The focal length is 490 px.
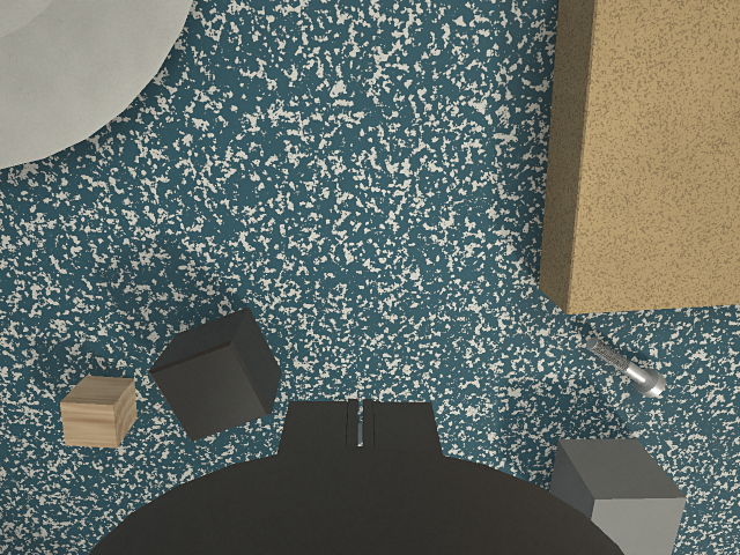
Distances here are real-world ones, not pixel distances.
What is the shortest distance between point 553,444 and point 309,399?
5.86 inches

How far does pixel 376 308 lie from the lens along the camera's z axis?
26.4 cm

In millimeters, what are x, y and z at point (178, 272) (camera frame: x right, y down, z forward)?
(-98, -3, 254)

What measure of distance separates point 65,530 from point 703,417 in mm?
394

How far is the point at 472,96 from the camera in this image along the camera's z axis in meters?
0.231

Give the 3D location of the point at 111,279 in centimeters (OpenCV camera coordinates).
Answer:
(-13.3, 0.1, 25.4)

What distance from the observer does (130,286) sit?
0.255 meters

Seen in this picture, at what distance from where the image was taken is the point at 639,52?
19.3 cm

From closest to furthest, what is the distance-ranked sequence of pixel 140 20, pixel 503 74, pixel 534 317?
pixel 140 20 → pixel 503 74 → pixel 534 317

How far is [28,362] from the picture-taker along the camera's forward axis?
0.268 m

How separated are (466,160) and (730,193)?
11.3 centimetres

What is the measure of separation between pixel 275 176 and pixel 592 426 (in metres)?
0.231

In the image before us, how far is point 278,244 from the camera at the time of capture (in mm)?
251

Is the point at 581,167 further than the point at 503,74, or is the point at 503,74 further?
the point at 503,74

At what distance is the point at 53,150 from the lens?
0.704 feet

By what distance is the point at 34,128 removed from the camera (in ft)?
0.702

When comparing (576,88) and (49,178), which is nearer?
(576,88)

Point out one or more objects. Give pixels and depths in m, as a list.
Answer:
- block (620, 493): 0.256 m
- box (643, 156): 0.206 m
- cube (217, 375): 0.227 m
- bolt (641, 377): 0.271 m
